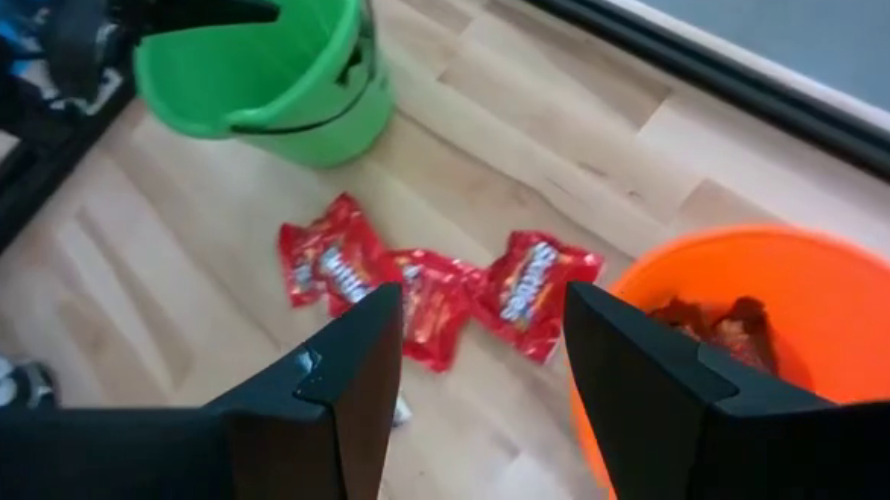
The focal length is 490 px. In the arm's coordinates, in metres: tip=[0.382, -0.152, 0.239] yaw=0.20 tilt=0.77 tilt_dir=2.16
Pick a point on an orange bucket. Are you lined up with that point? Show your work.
Orange bucket: pixel (851, 309)
Where the gripper would land, going straight down: (593, 366)
Gap right in the picture ~ 0.121 m
Gap up in the picture ~ 0.017 m
Picture right, in the arm's axes = (cos(yaw), sin(yaw)) = (cos(0.20), sin(0.20)) = (0.980, 0.199)
Picture up, in the arm's axes = (-sin(yaw), cos(yaw)) = (-0.199, 0.980)
Move = gap right * picture right + gap up * picture up = 0.121 * (0.980, 0.199) + 0.017 * (-0.199, 0.980) = (0.115, 0.041) m
Target = tip + move = (0.382, -0.152) + (0.115, 0.041) = (0.497, -0.111) m
Length of the move = sqrt(0.115**2 + 0.041**2) = 0.122 m
Lined up (within 0.02 m)? 0.122 >= 0.02, so no
